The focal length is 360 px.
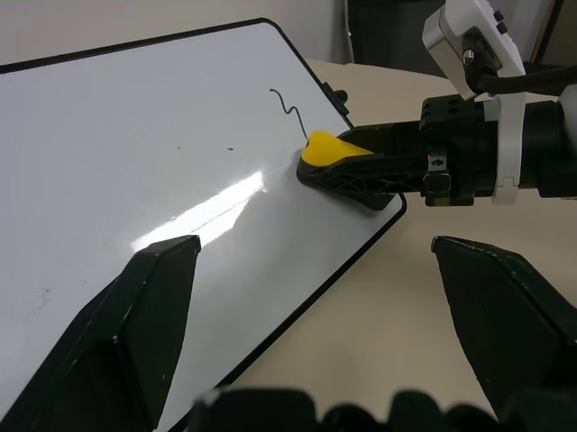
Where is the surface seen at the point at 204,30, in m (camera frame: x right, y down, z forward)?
(-0.057, -0.136, 0.249)

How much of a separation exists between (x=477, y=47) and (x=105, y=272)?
195 mm

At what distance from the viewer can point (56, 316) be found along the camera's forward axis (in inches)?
5.87

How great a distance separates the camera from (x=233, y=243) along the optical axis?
0.199 metres

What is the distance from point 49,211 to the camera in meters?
0.162

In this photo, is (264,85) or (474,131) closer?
(474,131)

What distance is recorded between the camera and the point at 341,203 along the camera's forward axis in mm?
247

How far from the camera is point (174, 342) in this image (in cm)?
8.2

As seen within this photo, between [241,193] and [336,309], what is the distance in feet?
0.316

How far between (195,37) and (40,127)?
0.399 feet

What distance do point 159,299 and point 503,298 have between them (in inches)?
2.78

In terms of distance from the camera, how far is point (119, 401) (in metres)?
0.065

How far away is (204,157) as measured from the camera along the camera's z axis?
0.689 feet

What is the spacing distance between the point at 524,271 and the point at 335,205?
0.176 metres

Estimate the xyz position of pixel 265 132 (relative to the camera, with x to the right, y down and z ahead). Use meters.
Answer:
(-0.013, -0.060, 0.239)

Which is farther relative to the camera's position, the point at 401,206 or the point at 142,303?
the point at 401,206

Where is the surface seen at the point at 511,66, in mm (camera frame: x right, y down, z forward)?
(103, -70, 156)

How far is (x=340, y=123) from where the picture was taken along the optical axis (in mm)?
280

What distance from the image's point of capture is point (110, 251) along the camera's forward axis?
16.8cm

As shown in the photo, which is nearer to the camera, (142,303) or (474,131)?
(142,303)

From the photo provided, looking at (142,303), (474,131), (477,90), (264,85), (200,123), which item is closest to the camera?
(142,303)

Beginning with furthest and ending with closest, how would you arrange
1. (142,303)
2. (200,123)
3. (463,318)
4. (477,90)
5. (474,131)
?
(200,123) → (474,131) → (477,90) → (463,318) → (142,303)
